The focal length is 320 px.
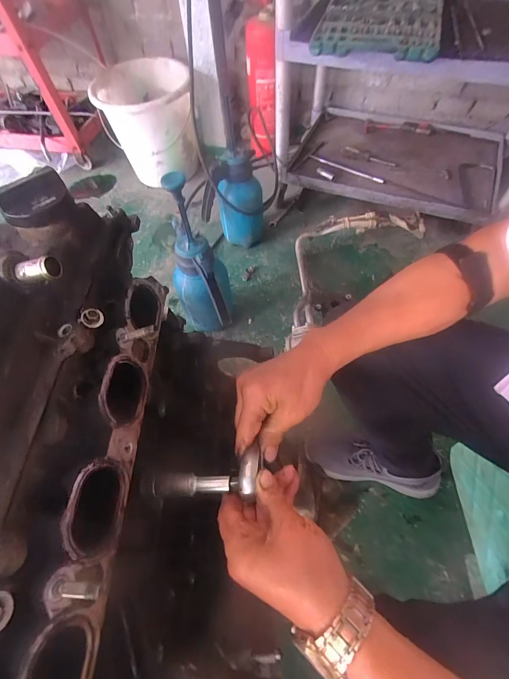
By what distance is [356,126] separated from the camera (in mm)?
1222

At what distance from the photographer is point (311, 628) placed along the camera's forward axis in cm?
21.2

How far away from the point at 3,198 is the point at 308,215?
3.447ft

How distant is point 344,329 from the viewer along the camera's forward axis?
0.33m

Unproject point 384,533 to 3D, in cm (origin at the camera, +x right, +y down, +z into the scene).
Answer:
(25.8, 38.6, 64.6)

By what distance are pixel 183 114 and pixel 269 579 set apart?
1179 millimetres

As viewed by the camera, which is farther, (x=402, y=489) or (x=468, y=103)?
(x=468, y=103)

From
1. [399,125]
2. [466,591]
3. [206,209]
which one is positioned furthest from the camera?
[399,125]

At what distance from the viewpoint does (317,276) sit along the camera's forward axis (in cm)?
95.8

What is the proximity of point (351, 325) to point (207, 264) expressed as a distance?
424 mm

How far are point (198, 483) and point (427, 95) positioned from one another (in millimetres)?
1521

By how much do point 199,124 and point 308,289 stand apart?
847 mm

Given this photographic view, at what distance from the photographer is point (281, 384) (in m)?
0.31

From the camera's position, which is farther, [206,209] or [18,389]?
[206,209]

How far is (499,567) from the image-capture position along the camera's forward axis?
53.4 centimetres

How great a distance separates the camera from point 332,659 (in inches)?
7.98

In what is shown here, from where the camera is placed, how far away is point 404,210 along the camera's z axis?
1011 millimetres

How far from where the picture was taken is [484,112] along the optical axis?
1176 mm

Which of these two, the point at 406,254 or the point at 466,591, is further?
the point at 406,254

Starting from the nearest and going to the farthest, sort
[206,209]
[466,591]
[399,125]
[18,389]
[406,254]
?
[18,389] < [466,591] < [206,209] < [406,254] < [399,125]

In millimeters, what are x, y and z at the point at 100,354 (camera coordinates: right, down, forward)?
(-139, 14, 291)

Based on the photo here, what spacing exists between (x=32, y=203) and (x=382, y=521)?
75.9cm

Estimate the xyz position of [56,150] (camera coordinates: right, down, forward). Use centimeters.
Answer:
(-73.0, -69.9, 119.8)
